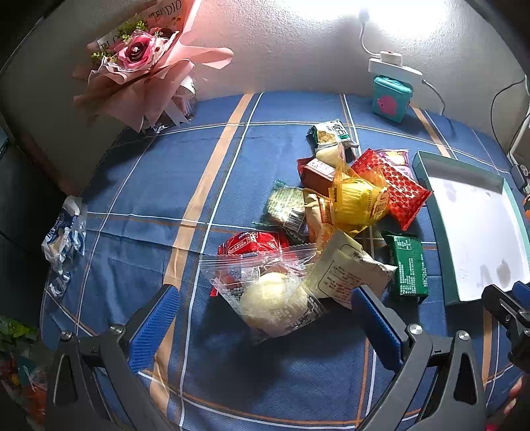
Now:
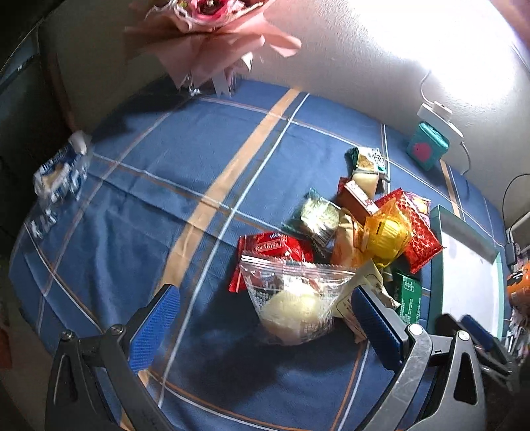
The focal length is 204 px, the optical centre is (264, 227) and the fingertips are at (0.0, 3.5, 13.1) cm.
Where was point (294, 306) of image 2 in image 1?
[260, 295]
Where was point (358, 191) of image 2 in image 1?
[321, 167]
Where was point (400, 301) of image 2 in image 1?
[397, 264]
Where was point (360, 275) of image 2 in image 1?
[333, 248]
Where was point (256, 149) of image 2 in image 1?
[221, 162]
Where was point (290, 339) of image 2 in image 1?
[271, 329]
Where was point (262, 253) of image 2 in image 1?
[234, 254]
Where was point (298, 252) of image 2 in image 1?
[273, 244]
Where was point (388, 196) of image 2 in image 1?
[359, 161]
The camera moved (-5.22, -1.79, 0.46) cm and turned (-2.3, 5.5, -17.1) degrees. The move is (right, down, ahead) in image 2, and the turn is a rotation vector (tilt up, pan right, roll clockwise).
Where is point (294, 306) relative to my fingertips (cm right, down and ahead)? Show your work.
Same point in image 1: (260, 295)
Lens distortion: small
Without the rotation = (260, 295) rotated by (2.3, -5.5, 17.1) degrees = (222, 280)
Parallax in x = 222 - 294 = -72 px
Pixels from centre = 222 - 264 = -42 px
Depth = (focal length * move right - pixels from centre * move ahead) / parallax = (204 * (-5.22) - (-42) * 0.46) / (-72) = (-1064.88 - (-19.32)) / (-72) = -1045.56 / (-72) = 14.5 cm
Right of the camera ~ 2.2 cm
Down from the camera ~ 5.9 cm
Offset = (right, down, depth) - fingertips = (2.2, 5.9, 14.5) - (0.0, 3.5, 13.1) = (2.2, 2.4, 1.4) cm
Between the fingers? no
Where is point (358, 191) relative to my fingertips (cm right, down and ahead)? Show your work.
Same point in image 1: (321, 167)
Lens distortion: too large to triangulate
Estimated depth ~ 24.4 cm
Right of the camera ~ 12.3 cm
Down from the camera ~ -4.7 cm
Offset = (right, down, depth) - fingertips = (12.3, -4.7, 24.4) - (0.0, 3.5, 13.1) = (12.3, -8.2, 11.3) cm
Between the fingers? no
